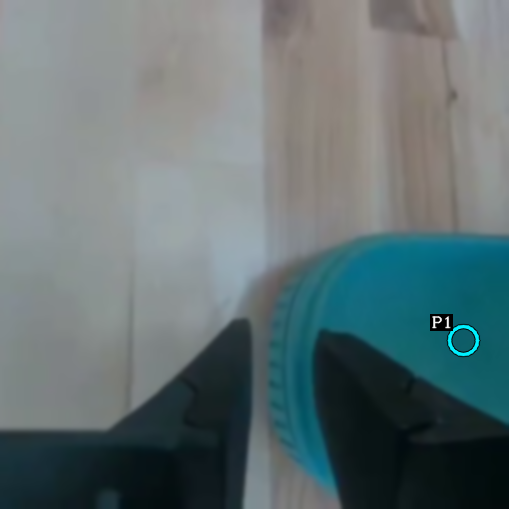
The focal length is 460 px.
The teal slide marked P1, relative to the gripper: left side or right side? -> right
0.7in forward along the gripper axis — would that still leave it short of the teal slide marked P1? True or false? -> true
